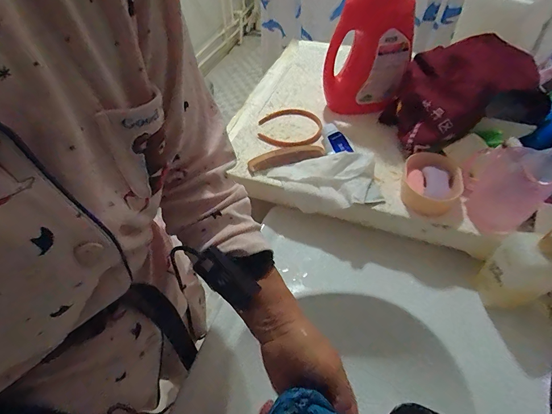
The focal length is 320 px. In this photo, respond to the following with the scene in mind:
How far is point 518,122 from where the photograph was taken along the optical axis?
0.589 metres

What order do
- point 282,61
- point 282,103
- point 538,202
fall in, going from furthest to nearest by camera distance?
point 282,61 > point 282,103 > point 538,202

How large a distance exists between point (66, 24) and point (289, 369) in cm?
34.0

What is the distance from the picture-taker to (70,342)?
28.9 centimetres

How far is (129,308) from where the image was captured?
1.094 feet

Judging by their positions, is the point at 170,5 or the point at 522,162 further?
the point at 522,162

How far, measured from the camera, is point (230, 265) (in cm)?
32.4

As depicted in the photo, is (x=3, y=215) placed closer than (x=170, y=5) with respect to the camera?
Yes

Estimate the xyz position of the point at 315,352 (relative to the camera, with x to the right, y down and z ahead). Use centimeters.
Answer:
(3.9, 14.7, 32.9)

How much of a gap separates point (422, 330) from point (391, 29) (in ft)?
1.740

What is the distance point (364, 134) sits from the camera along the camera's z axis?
0.693m

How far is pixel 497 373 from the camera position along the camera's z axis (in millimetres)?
461

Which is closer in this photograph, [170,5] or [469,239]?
[170,5]

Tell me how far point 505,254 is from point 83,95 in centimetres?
53.1

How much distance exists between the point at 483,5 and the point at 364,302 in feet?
2.383

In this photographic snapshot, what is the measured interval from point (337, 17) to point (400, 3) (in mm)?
803

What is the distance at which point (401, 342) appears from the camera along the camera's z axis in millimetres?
524

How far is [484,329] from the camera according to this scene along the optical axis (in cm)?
50.2

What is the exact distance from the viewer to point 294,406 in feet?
0.992

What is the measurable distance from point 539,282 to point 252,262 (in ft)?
1.245

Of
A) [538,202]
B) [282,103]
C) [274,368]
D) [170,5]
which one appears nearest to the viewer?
[170,5]

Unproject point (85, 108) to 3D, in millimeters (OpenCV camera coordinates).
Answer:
(-123, -63, 199)

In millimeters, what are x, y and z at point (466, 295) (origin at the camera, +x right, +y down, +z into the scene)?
(302, 141, 536)
